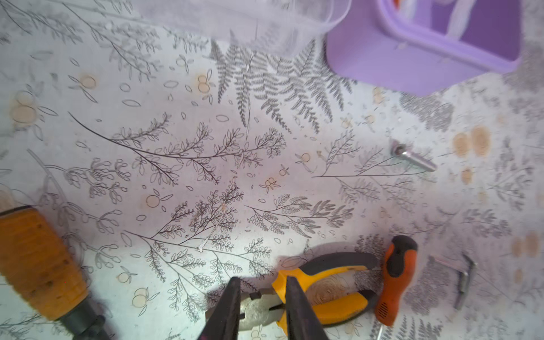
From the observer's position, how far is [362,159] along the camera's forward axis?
0.661ft

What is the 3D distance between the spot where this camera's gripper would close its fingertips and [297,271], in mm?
81

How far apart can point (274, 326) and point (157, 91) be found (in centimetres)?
21.0

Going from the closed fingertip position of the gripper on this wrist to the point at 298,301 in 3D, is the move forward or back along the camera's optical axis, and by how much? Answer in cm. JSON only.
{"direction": "back", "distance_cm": 2.0}

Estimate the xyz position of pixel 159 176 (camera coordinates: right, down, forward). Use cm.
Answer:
(-8.1, -0.1, 14.7)

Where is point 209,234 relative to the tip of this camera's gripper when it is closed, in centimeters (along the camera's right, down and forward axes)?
(-4.4, -0.7, 6.2)

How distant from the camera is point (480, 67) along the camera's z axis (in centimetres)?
15.9

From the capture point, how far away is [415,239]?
22.1 centimetres

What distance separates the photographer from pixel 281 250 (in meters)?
0.174

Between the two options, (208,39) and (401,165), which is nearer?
(208,39)

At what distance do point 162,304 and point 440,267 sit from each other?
0.306m

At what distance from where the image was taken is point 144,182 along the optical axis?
14.4cm

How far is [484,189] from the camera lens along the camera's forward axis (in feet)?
0.846

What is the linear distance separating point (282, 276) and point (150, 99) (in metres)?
0.169

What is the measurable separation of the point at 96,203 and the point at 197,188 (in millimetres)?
69

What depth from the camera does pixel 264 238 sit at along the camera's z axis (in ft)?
0.557

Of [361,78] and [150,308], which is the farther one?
[361,78]

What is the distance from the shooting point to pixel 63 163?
130mm

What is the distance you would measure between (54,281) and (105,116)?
0.102 m

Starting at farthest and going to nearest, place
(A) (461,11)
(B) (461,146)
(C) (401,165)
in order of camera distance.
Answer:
(B) (461,146) → (C) (401,165) → (A) (461,11)

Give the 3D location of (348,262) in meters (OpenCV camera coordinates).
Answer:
(0.078, 0.073, 0.174)

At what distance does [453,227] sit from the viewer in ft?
0.786

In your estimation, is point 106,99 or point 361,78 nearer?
point 106,99

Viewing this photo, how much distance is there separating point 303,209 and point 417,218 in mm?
150

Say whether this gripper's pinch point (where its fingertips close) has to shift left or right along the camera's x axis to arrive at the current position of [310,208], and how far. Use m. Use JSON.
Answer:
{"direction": "right", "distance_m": 0.045}

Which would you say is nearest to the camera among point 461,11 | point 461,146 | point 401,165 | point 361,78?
point 461,11

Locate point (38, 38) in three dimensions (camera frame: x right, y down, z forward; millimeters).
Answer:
(-151, -88, 128)
